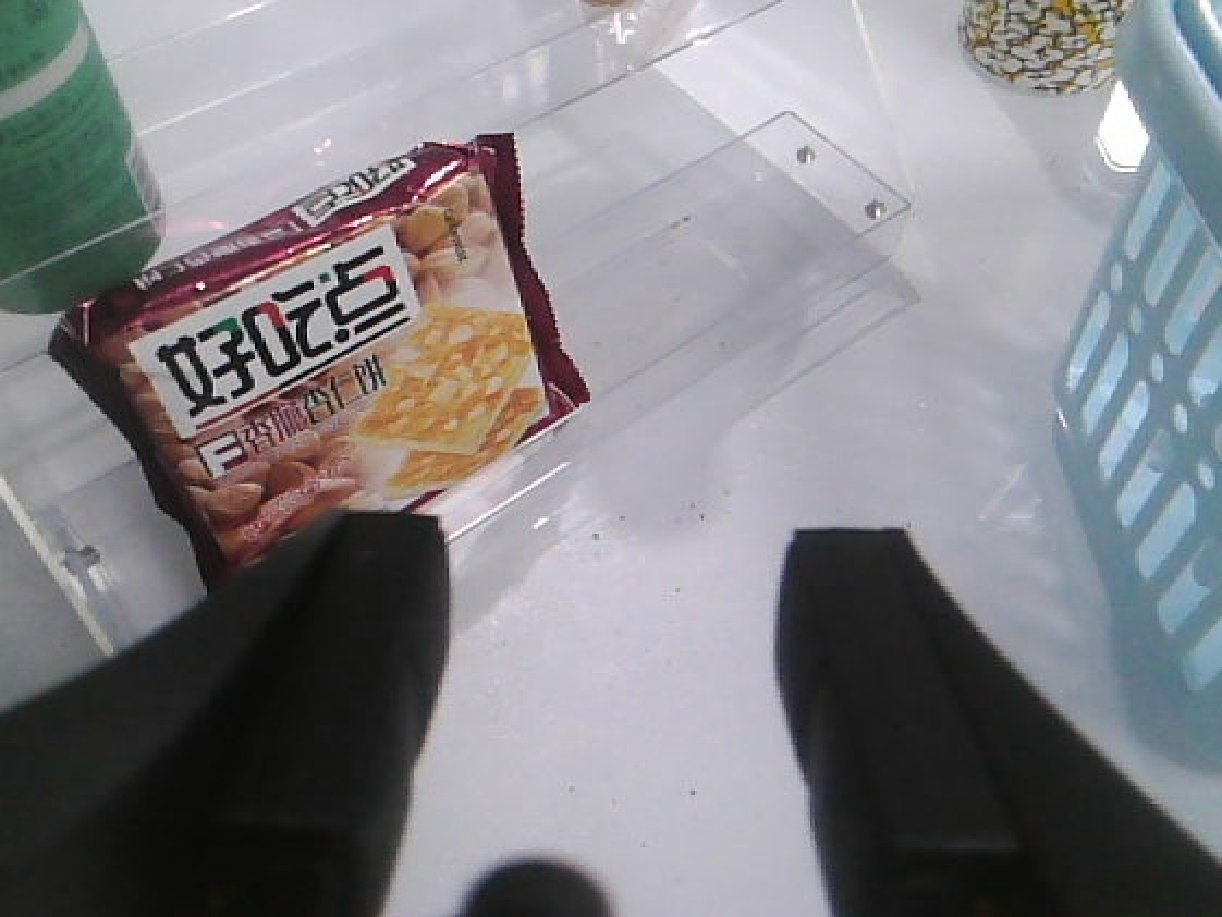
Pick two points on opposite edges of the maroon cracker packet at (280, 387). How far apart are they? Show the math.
Physical span ≈ 13.5 cm
Endpoints: (138, 454), (533, 270)
Span in the image = √((533 - 138)² + (454 - 270)²) = 436 px
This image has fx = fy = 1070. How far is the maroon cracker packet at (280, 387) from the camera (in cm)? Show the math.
Distance from the camera = focal length · physical span / span in the image = 1070 · 13.5 / 436 = 33.1 cm
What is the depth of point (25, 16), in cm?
26.0
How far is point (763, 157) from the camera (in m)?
0.525
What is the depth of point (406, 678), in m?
0.095
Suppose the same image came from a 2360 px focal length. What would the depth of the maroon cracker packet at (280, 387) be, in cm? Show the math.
Distance from the camera = focal length · physical span / span in the image = 2360 · 13.5 / 436 = 73.1 cm
